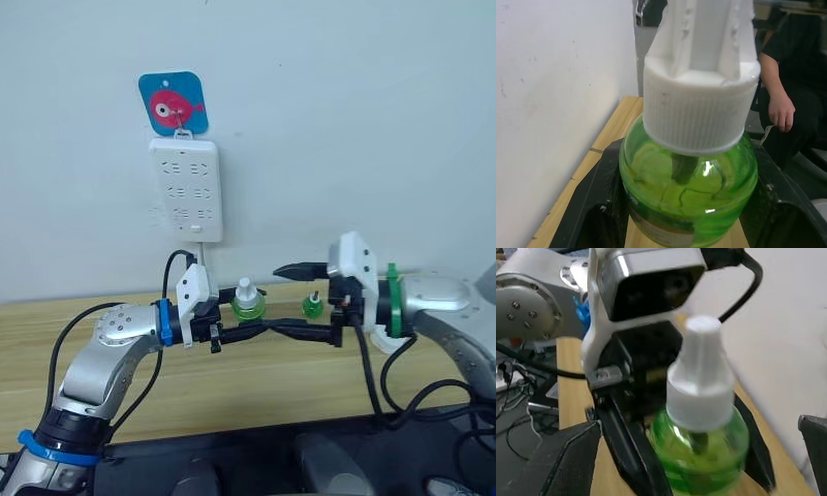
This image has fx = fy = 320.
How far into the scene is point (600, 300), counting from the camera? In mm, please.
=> 165 millimetres
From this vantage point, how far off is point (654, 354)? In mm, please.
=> 170 millimetres
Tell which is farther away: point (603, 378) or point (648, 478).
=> Point (603, 378)
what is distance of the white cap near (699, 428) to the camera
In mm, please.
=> 121 millimetres
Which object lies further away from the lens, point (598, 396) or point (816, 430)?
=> Point (598, 396)
